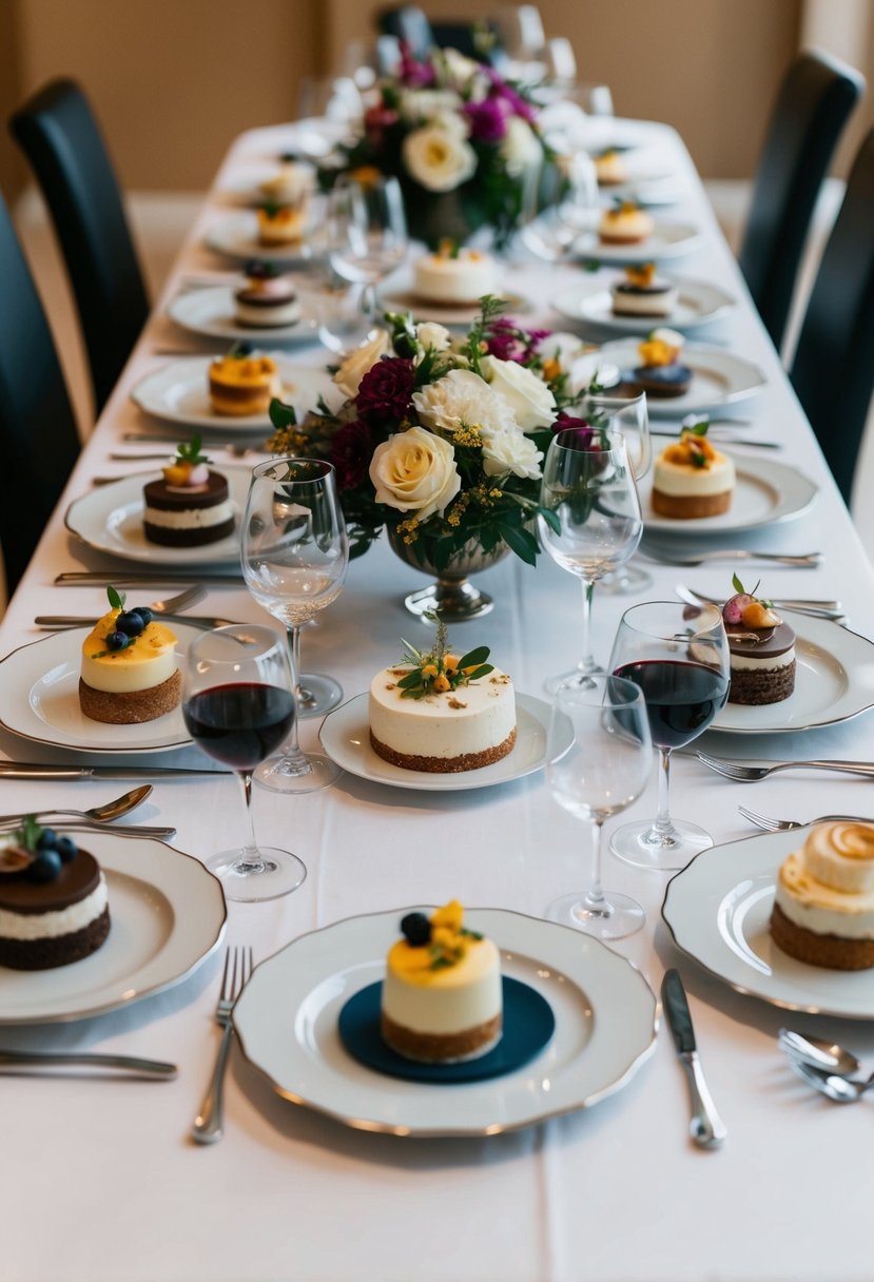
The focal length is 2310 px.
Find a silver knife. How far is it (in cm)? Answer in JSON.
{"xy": [691, 1064], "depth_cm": 129.3}
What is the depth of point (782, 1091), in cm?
128.1
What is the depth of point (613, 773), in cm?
134.3
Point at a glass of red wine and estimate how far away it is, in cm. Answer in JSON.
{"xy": [244, 739], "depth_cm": 142.1}
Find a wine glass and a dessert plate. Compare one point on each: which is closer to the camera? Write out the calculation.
Wine glass: pixel (296, 585), depth ≈ 162.1 cm
Dessert plate: pixel (422, 1108), depth ≈ 123.6 cm
Depths: 123.6 < 162.1
Answer: dessert plate
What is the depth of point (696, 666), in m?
1.464
